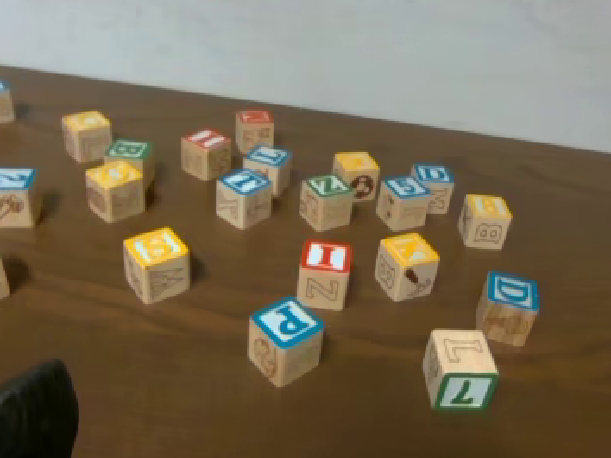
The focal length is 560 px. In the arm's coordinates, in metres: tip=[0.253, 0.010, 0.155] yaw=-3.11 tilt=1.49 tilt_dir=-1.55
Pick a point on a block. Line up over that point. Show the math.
Block: pixel (285, 327)
Where the gripper would land: below the image
Error right in the image ≈ -0.020 m
Error up in the image ≈ 0.158 m
Image right, in the arm's axes = (cos(yaw), sin(yaw)) = (cos(-3.11), sin(-3.11)) = (-1.000, -0.032)
Image up, in the arm's axes = (-sin(yaw), cos(yaw)) = (0.032, -1.000)
Move = error right · image right + error up · image up = -0.020 · (-1.000, -0.032) + 0.158 · (0.032, -1.000) = (0.025, -0.157) m
Goal = tip + move = (0.253, 0.010) + (0.025, -0.157) = (0.278, -0.147) m
Distance to move = √(0.025² + (-0.157)²) = 0.159 m
Lined up to begin with (within 0.02 m)? 0.159 ≥ 0.02, so no
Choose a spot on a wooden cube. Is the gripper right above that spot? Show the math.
Wooden cube: pixel (458, 365)
Where the gripper would land: below the image
Error right in the image ≈ 0.070 m
Error up in the image ≈ 0.143 m
Image right, in the arm's axes = (cos(yaw), sin(yaw)) = (cos(-3.11), sin(-3.11)) = (-1.000, -0.032)
Image up, in the arm's axes = (-sin(yaw), cos(yaw)) = (0.032, -1.000)
Move = error right · image right + error up · image up = 0.070 · (-1.000, -0.032) + 0.143 · (0.032, -1.000) = (-0.065, -0.145) m
Goal = tip + move = (0.253, 0.010) + (-0.065, -0.145) = (0.188, -0.135) m
Distance to move = √((-0.065)² + (-0.145)²) = 0.159 m
Lined up (within 0.02 m)? 0.159 ≥ 0.02, so no
